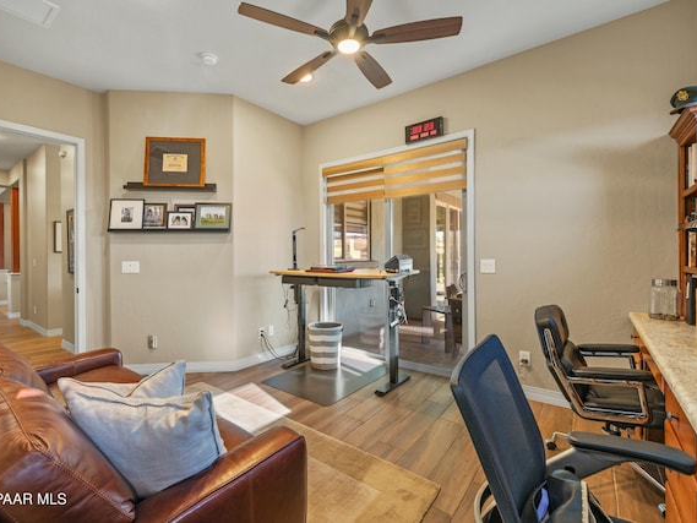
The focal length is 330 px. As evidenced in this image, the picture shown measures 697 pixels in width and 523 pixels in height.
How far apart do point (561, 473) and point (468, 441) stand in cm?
140

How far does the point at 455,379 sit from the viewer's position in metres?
0.74

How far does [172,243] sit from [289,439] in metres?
2.87

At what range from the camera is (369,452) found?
6.83 ft

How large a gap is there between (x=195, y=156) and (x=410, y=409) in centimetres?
318

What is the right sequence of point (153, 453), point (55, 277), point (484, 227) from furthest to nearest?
point (55, 277) → point (484, 227) → point (153, 453)

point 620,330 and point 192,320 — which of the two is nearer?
point 620,330

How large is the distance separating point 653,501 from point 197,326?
11.7ft

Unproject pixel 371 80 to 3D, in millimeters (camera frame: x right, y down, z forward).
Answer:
(170, -1359, 2508)

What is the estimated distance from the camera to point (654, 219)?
7.80 feet

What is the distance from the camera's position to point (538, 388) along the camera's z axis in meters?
2.81

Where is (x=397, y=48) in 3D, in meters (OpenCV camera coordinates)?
(0.39, -1.73, 2.72)

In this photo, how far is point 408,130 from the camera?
11.3ft

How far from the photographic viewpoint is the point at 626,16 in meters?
2.44

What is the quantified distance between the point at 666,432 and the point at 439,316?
2.43m

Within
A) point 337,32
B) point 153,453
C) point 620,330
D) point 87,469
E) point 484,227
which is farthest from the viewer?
point 484,227

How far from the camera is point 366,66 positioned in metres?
2.35

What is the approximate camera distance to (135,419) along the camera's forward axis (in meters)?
0.92

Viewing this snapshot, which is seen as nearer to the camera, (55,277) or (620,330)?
(620,330)

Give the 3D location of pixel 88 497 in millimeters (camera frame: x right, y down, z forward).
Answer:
(-589, 535, 734)

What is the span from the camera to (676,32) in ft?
7.55

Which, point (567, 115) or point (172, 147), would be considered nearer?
point (567, 115)

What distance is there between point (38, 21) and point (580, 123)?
4017mm
